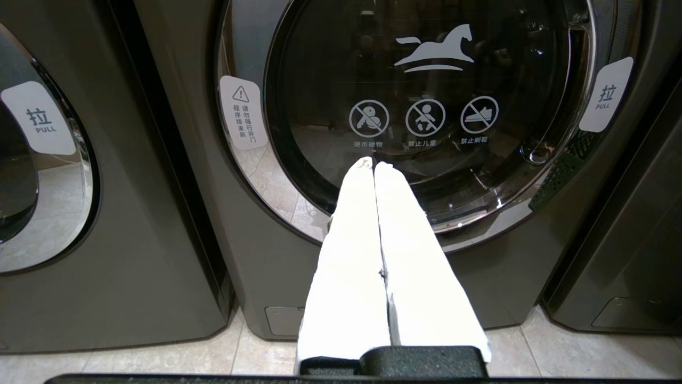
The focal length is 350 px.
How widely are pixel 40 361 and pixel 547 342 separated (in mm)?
1164

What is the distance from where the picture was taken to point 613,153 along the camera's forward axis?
0.529 m

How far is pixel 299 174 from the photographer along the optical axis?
0.502 meters

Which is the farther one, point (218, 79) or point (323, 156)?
point (323, 156)

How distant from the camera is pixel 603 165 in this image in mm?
539

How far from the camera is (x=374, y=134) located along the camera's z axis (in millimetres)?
477

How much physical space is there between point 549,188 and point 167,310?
0.752 m

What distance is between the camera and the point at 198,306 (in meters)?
0.738

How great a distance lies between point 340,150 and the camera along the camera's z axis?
49.4 cm

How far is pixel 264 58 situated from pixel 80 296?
1.997ft

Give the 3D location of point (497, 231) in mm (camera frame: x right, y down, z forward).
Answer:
(261, 61, 587)

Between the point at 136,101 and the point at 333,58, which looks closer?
the point at 333,58

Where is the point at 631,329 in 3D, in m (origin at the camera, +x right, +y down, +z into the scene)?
(0.643, 0.299, 0.772)

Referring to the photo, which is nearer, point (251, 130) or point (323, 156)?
point (251, 130)

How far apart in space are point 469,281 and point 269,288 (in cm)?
38.9

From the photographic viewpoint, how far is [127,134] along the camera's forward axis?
487 millimetres

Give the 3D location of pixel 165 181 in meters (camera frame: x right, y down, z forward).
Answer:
(-0.281, -0.021, 0.556)

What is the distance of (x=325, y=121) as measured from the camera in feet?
1.534

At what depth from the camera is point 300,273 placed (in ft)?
2.117

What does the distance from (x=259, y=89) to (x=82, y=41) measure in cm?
21.1

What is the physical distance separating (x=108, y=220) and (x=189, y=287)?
210 mm
